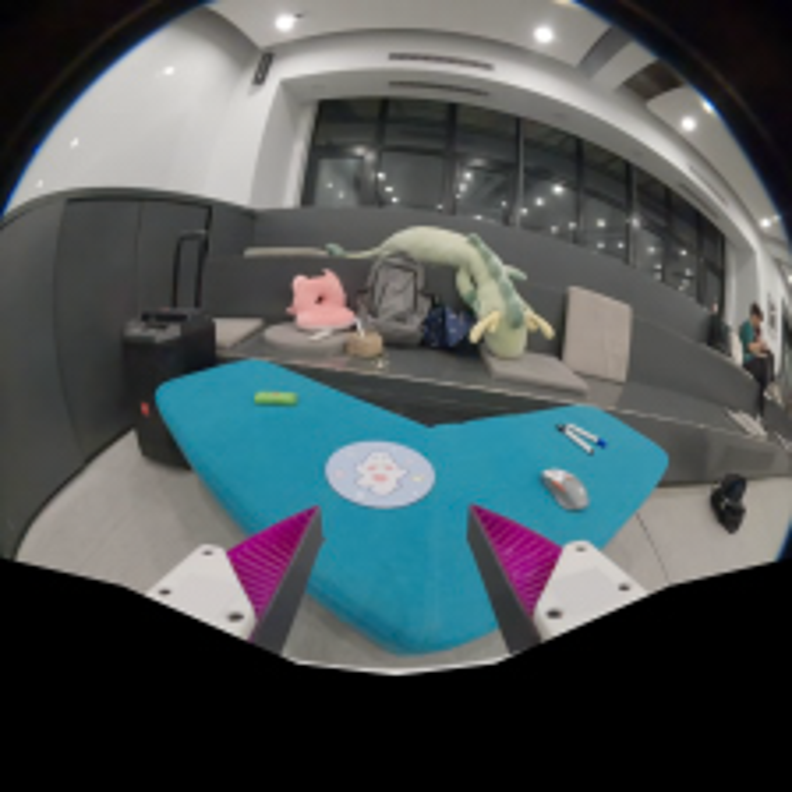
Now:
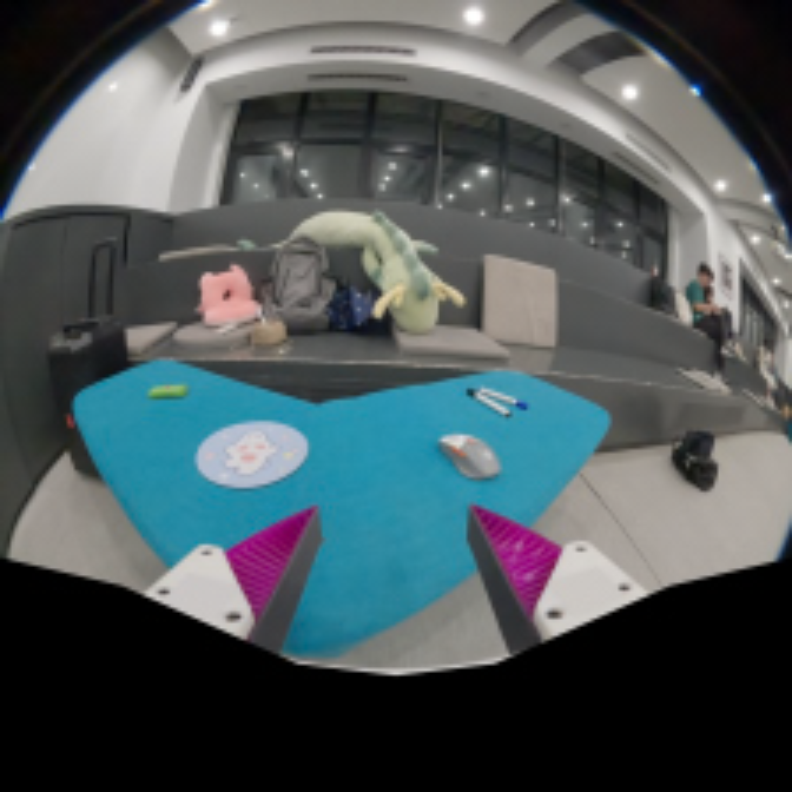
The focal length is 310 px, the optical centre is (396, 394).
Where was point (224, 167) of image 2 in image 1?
[305, 167]
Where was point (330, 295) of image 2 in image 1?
[425, 312]
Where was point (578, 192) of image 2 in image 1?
[647, 220]
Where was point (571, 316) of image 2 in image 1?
[641, 352]
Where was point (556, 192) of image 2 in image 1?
[628, 219]
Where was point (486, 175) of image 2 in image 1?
[562, 196]
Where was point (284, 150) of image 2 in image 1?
[366, 154]
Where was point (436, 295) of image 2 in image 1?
[526, 324]
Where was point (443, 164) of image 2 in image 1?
[523, 183]
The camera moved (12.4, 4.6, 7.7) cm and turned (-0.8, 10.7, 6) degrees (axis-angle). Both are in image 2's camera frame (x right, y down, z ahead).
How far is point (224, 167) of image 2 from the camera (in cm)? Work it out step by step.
In image 1: (305, 167)
Lens distortion: too large to triangulate
Depth: about 204.7 cm
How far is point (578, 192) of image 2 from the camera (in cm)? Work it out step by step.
In image 1: (647, 220)
Lens distortion: too large to triangulate
Depth: about 259.4 cm
